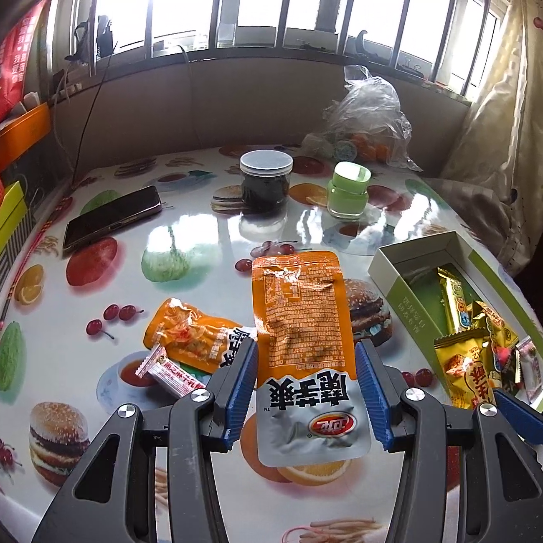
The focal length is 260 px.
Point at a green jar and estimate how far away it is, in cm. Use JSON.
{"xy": [346, 189], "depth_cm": 30.9}
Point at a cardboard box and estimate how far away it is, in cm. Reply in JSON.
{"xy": [427, 327], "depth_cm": 20.7}
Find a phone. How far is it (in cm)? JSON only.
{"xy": [140, 204], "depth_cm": 29.8}
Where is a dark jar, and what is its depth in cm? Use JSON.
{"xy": [265, 168], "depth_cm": 29.3}
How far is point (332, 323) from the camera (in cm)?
13.4
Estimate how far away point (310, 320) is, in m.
0.13
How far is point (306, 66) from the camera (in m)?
0.41
